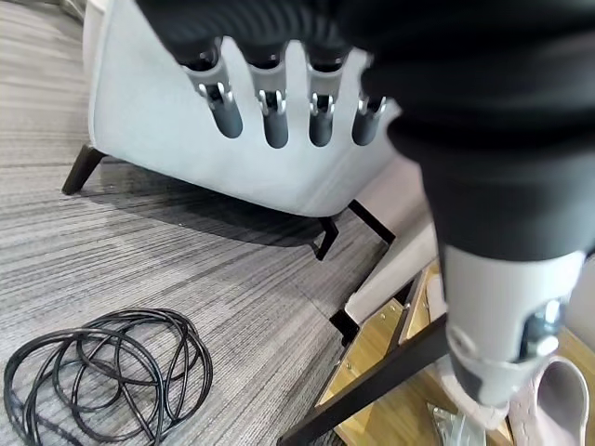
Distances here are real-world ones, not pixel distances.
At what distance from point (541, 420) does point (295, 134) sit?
51.2 centimetres

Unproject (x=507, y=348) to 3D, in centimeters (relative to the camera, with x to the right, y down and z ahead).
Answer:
(5.2, 2.8, 7.3)

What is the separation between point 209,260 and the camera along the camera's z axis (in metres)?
0.63

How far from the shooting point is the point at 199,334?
507 mm

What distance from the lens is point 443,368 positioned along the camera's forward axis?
0.959 ft

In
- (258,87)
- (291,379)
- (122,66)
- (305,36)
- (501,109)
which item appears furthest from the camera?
(291,379)

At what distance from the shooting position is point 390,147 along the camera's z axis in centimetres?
63.8

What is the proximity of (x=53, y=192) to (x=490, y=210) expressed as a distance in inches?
28.54

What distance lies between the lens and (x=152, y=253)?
0.57 metres

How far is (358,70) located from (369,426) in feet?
1.84

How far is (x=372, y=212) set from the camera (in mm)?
1270

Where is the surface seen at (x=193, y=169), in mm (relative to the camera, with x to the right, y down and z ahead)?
(-198, -126, 522)

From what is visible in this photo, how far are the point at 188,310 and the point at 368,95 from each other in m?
0.54

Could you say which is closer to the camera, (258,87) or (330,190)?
(258,87)

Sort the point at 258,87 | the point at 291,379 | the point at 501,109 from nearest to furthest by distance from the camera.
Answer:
the point at 501,109 → the point at 258,87 → the point at 291,379

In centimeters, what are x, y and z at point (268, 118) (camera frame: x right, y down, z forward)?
(-2.0, -6.9, 16.5)

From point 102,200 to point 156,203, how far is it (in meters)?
0.10

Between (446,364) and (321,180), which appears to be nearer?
(446,364)

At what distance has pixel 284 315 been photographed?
63.8cm

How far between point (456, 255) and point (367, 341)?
542mm

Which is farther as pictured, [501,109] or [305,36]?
[305,36]

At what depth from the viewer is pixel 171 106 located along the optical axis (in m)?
0.44

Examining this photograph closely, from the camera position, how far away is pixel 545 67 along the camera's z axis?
1.64 inches
